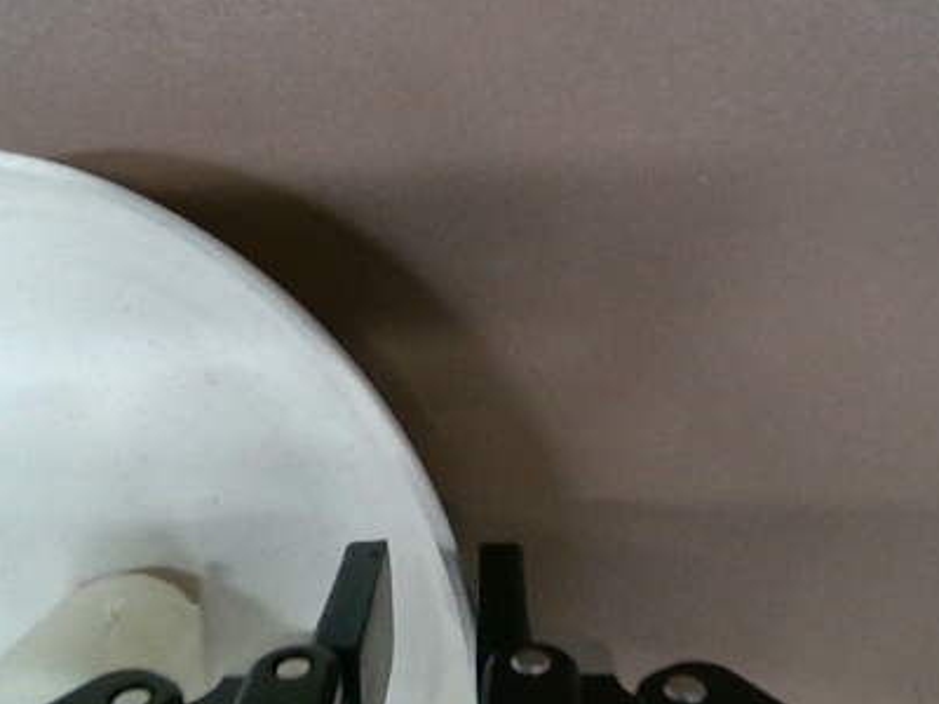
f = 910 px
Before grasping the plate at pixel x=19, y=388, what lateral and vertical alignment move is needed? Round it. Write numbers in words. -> Left nine centimetres and up three centimetres.
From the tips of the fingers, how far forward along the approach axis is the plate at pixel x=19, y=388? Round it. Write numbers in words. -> Three centimetres.
